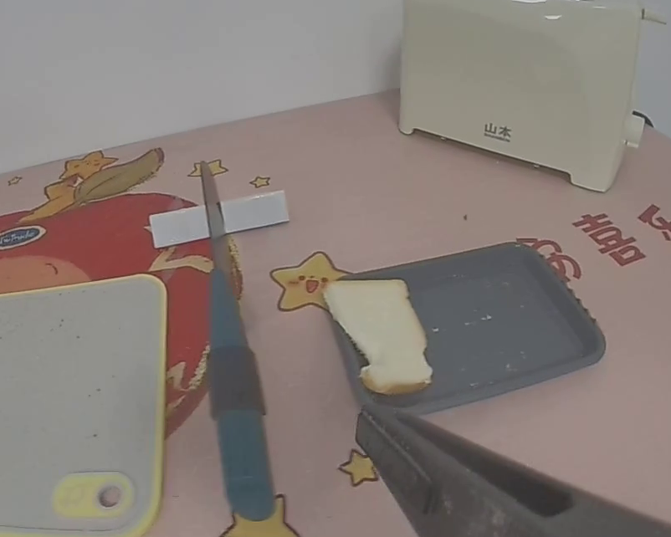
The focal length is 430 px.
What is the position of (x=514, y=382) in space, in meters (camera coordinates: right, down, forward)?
(0.106, 0.067, 0.265)

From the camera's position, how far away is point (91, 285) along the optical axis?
12.24 inches

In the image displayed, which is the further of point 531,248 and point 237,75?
point 237,75

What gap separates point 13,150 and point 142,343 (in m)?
0.393

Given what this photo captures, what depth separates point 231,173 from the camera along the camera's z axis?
0.441 meters

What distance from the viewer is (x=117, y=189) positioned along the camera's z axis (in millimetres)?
422

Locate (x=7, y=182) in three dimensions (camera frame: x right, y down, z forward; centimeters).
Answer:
(-40.9, -10.3, 43.9)

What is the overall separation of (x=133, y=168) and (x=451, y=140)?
0.357m

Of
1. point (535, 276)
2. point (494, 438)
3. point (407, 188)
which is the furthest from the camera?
point (407, 188)

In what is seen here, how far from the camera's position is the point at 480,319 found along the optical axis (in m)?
0.300

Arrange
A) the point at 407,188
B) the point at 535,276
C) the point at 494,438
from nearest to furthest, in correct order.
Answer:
the point at 494,438 → the point at 535,276 → the point at 407,188

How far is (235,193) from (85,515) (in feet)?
1.005

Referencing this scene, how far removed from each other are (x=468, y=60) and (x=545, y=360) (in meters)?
0.274

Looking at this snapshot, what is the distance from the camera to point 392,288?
30.3cm

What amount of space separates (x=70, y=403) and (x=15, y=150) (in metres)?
0.411

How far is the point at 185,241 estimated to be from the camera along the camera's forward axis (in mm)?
349

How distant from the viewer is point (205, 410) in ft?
0.809

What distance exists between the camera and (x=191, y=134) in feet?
1.684

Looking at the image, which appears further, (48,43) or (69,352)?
(48,43)

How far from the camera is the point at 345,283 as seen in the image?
29.6 centimetres

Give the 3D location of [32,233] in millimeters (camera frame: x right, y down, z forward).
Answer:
(-298, -28, 364)

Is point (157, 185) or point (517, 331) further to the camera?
point (157, 185)

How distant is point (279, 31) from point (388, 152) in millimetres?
201
